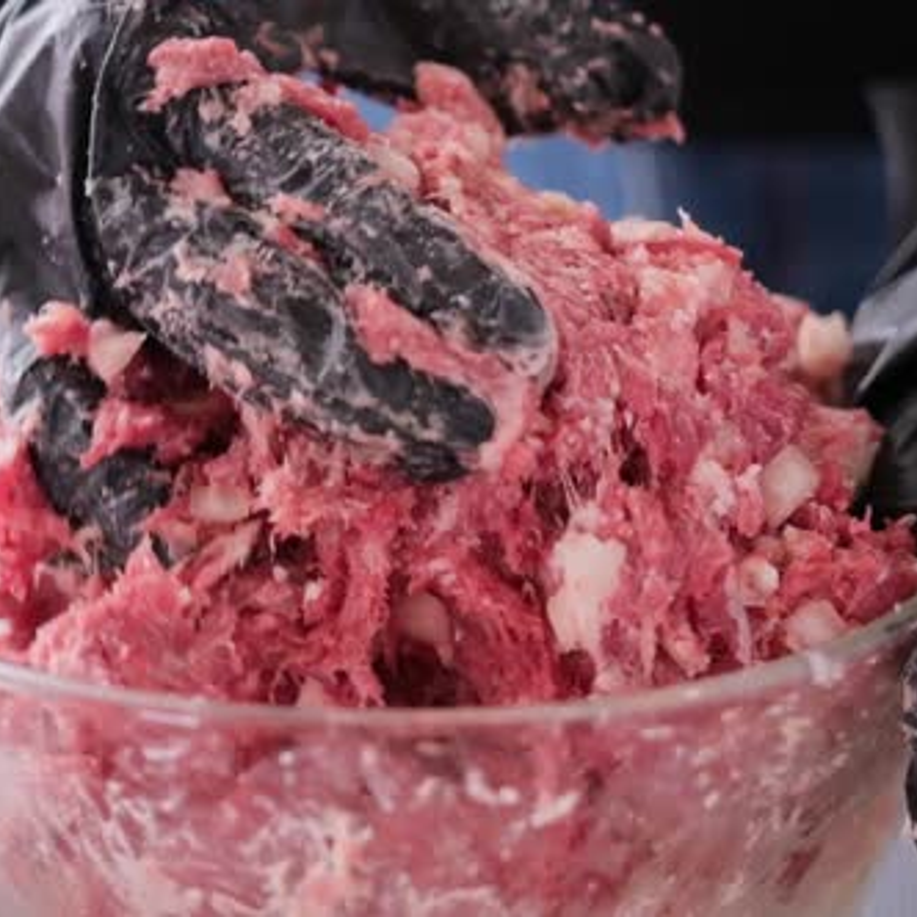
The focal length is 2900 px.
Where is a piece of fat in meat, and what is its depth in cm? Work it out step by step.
Pixel: (584, 589)
Endpoints: (575, 650), (589, 534)
Size in the image = √((589 − 575)² + (650 − 534)²) = 117 px
True size ≈ 2.4 cm
Depth = focal length × true size ÷ size in the image = 2900 × 2.4 ÷ 117 = 59.5 cm
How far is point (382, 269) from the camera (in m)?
0.589
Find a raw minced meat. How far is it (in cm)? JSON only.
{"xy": [506, 548], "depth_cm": 60.5}
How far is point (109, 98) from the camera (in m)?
0.619
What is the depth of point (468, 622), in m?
0.607
